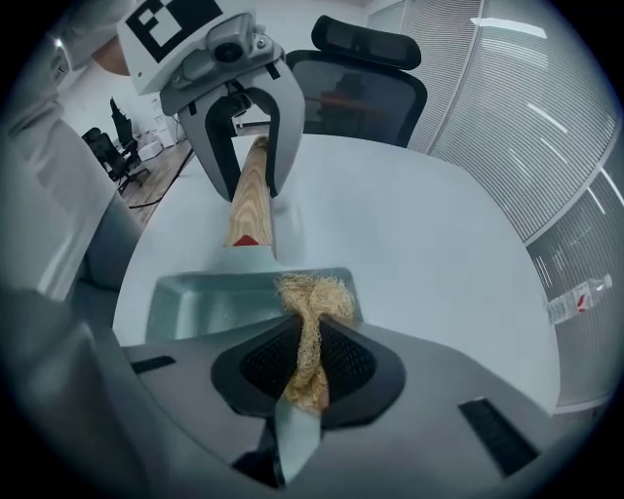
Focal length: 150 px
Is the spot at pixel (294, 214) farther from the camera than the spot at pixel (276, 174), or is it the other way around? The spot at pixel (294, 214)
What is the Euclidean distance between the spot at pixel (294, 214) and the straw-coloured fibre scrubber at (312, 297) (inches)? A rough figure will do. Roughly 4 in
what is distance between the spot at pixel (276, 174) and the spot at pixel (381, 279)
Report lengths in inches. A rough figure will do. Roughly 6 in
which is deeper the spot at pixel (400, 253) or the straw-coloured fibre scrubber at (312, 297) The spot at pixel (400, 253)
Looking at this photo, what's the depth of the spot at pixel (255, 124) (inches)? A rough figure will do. Roughly 91 in
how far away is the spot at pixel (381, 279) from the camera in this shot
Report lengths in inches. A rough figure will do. Roughly 6 in
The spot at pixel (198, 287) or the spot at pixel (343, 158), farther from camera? The spot at pixel (343, 158)
